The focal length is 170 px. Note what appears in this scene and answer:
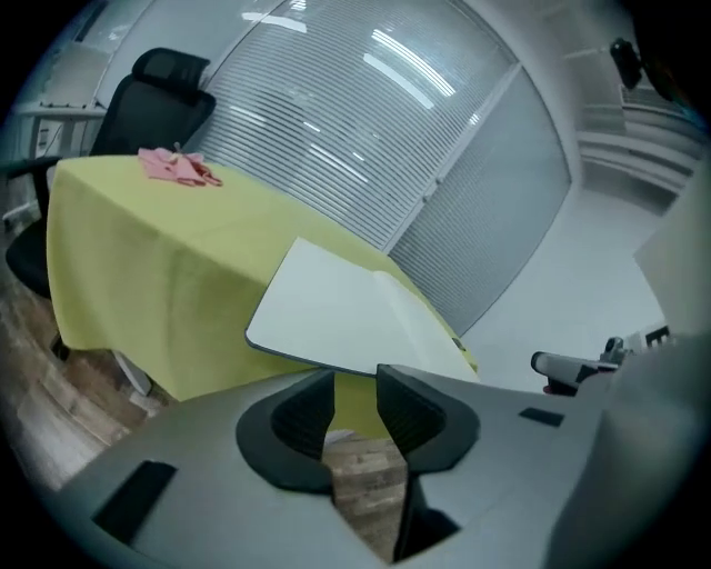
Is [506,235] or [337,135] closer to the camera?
[337,135]

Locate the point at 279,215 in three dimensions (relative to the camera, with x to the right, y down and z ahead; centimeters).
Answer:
(-15.0, -13.4, 29.4)

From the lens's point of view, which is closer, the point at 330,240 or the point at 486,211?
the point at 330,240

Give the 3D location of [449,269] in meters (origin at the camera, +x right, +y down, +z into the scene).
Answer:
(0.540, -0.086, 0.904)

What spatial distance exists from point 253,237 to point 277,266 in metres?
0.056

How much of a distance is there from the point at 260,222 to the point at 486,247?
1147 mm

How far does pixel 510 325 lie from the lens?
1.009 meters

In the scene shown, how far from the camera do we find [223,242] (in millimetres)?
127

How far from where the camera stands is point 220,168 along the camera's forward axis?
35.1 cm

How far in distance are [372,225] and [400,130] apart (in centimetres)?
41.3

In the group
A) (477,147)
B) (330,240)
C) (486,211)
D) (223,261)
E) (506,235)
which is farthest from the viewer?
(506,235)

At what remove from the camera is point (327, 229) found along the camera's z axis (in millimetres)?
427

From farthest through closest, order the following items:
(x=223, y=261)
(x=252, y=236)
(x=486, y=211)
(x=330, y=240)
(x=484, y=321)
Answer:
(x=484, y=321) → (x=486, y=211) → (x=330, y=240) → (x=252, y=236) → (x=223, y=261)

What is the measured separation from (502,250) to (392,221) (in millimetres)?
842

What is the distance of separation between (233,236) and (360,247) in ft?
1.329

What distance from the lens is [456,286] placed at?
3.208 ft

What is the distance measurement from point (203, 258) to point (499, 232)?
50.17 inches

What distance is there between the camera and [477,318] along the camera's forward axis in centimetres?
119.9

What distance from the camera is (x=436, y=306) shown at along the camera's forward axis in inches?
40.61

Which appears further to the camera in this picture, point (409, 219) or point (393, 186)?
point (409, 219)

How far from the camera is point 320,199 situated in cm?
60.8

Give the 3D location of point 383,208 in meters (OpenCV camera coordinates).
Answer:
(0.115, -0.323, 0.671)

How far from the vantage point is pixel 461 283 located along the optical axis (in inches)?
38.43
